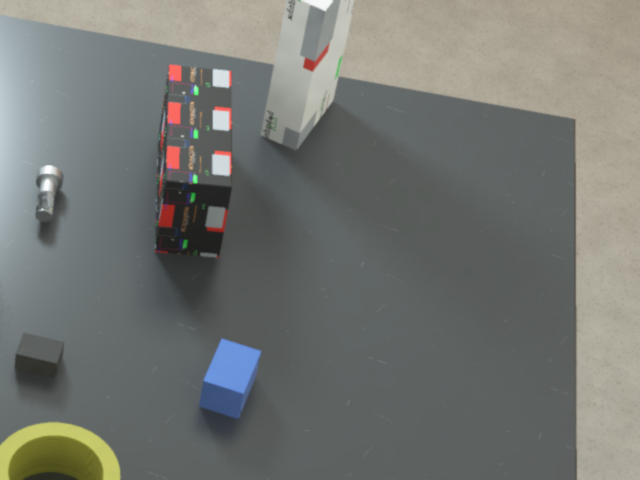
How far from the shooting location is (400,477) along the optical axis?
1.786 metres

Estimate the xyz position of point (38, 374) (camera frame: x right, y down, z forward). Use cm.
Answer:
(-24.2, 11.6, 180.1)

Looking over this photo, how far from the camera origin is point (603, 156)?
3.424 meters

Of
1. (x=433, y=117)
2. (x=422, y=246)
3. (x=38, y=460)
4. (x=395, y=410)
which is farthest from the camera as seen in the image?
(x=433, y=117)

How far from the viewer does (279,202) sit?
78.74 inches

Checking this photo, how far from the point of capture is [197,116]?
192.9 cm

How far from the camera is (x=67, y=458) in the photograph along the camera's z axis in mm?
1716

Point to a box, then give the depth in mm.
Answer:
(194, 161), 1886 mm

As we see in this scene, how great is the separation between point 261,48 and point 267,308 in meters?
1.623

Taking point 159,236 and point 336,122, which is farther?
point 336,122

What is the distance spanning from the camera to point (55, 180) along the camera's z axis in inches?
76.64

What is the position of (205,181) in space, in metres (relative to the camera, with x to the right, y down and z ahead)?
(-0.102, -0.052, 1.870)

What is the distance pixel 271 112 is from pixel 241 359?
0.325 m

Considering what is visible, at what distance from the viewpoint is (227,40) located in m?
3.477

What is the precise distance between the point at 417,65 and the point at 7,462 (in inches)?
76.59

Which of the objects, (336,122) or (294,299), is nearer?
(294,299)

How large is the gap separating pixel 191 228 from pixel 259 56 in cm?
158.3

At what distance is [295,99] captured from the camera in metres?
2.014
